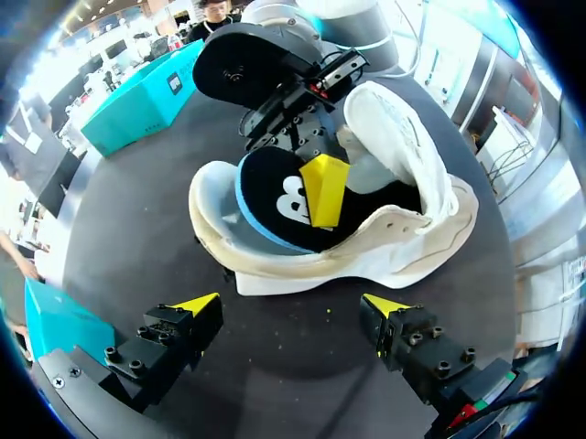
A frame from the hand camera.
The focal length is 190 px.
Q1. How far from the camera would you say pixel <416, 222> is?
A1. 10.2 centimeters from the camera.

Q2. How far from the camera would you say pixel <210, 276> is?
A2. 19.5 centimeters from the camera.

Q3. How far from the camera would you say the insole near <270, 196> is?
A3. 9.7 centimeters from the camera.

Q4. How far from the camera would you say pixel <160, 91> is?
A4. 27.1 centimeters from the camera.

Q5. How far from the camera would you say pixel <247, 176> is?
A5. 9.2 centimeters from the camera.

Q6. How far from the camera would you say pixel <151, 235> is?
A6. 22.3 centimeters from the camera.

